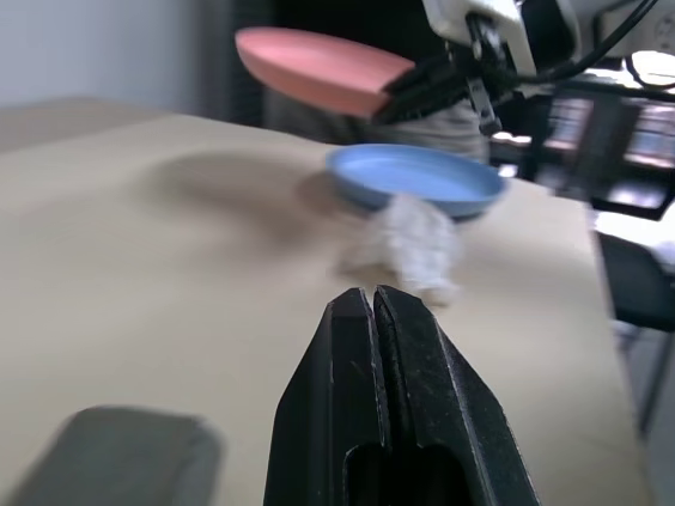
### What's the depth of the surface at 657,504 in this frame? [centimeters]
It's 19.7 cm away.

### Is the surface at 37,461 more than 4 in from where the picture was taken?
Yes.

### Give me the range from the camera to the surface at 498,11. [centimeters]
26.8 cm from the camera.

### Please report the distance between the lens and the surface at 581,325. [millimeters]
I'd estimate 310 mm.

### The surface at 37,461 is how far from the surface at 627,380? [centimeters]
29.3 cm

